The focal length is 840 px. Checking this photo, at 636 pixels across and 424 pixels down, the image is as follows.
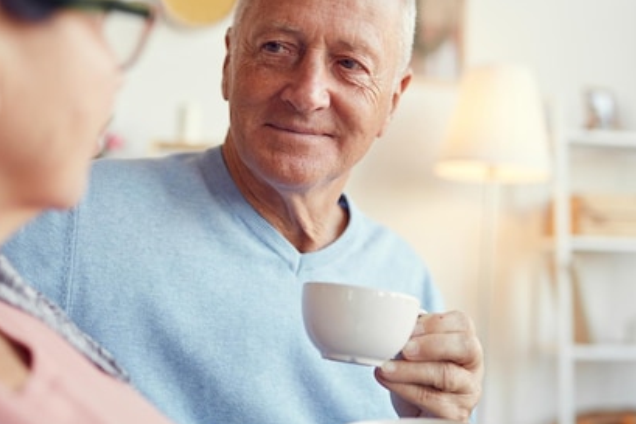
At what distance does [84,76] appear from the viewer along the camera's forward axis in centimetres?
53

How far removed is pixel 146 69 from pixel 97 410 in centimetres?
275

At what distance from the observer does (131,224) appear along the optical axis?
118 cm

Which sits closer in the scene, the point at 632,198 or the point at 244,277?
the point at 244,277

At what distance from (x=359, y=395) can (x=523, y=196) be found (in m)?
2.39

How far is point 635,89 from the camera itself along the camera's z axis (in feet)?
11.6

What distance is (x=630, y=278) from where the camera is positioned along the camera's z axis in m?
3.49

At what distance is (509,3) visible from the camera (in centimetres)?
350

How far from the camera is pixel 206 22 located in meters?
3.25

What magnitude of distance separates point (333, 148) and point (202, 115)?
6.58ft

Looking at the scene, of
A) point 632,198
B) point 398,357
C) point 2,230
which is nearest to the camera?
point 2,230

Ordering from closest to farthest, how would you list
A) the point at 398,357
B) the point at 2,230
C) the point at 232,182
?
the point at 2,230, the point at 398,357, the point at 232,182

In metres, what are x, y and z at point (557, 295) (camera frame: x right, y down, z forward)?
(0.91, 0.32, 3.16)

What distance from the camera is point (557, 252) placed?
312 cm

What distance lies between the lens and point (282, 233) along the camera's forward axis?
1.28 m

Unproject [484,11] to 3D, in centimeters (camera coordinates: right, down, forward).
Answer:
(69, -83, 348)

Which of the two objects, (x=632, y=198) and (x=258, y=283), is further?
(x=632, y=198)

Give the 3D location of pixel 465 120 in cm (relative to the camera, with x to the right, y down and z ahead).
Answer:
(53, -33, 303)

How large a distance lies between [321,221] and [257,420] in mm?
341

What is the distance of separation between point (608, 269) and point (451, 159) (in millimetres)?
971

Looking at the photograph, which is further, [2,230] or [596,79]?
[596,79]

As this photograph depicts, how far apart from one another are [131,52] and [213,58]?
2.72 metres

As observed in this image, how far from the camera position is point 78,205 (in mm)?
1170
